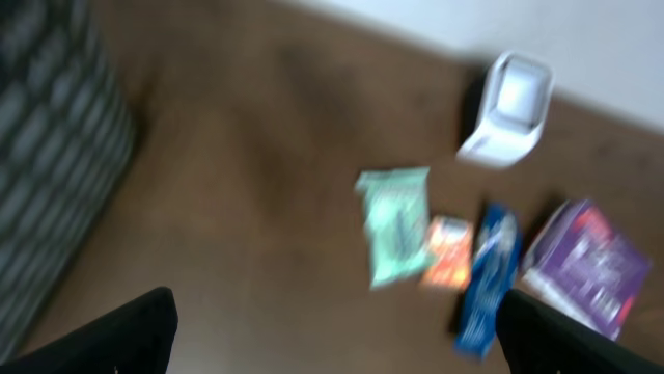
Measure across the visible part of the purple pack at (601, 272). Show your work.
Actual span: about 14.6 cm
Edges: (539, 234), (637, 294)
Span in pixels = sqrt((637 - 539)^2 + (294 - 234)^2) = 115 px
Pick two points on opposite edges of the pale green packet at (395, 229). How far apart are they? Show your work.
Actual span: about 13.6 cm
Edges: (391, 170), (399, 277)
Span in pixels = sqrt((399 - 391)^2 + (277 - 170)^2) = 107 px
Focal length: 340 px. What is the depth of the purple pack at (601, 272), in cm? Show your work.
Depth = focal length * actual span / span in pixels = 340 * 14.6 / 115 = 43.2 cm
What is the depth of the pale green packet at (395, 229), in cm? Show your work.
Depth = focal length * actual span / span in pixels = 340 * 13.6 / 107 = 43.2 cm
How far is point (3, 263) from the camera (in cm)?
20.9
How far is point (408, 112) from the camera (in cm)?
48.0
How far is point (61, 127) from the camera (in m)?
0.210
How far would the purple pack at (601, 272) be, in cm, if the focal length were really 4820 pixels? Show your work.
Depth = focal length * actual span / span in pixels = 4820 * 14.6 / 115 = 611.9 cm
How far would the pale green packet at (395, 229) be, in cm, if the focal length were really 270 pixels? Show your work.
Depth = focal length * actual span / span in pixels = 270 * 13.6 / 107 = 34.3 cm
